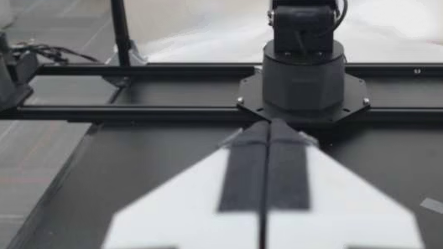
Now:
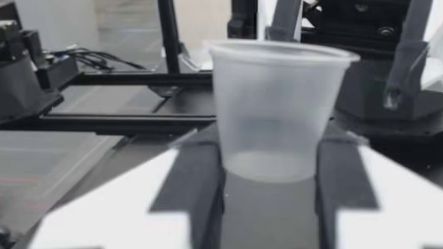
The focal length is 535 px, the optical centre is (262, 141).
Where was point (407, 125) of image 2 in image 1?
[316, 114]
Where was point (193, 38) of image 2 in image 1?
[139, 35]
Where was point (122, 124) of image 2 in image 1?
[91, 113]
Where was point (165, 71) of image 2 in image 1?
[117, 64]
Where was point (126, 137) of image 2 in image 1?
[94, 124]
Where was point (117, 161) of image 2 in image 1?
[96, 147]
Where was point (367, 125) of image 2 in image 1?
[286, 114]
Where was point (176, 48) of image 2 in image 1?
[127, 45]
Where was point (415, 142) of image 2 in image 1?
[322, 127]
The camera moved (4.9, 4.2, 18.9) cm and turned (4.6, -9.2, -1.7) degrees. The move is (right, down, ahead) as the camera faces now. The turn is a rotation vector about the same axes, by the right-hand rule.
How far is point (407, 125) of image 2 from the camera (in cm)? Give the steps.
In image 1: (316, 114)
Lens distortion: small
With the camera's turn undone = (316, 114) rotated by (-4.6, 9.2, 1.7) degrees = (405, 160)
Disparity in y = 160 - 125 = 35 px
Pixels from centre = 160 - 141 = 19 px
Depth = (focal length * move down - pixels from centre * move ahead) / disparity = (535 * 4.2 - 19 * 18.9) / 35 = (2247 - 359.1) / 35 = 1887.9 / 35 = 53.9 cm
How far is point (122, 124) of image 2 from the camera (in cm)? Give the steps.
In image 1: (91, 113)
Lens distortion: small
With the camera's turn undone = (91, 113) rotated by (-4.6, 9.2, 1.7) degrees = (182, 153)
Disparity in x = 182 - 122 = 60 px
Pixels from centre = 182 - 262 = -80 px
Depth = (focal length * move right - pixels from centre * move ahead) / disparity = (535 * 4.9 - (-80) * 18.9) / 60 = (2621.5 - (-1512)) / 60 = 4133.5 / 60 = 68.9 cm
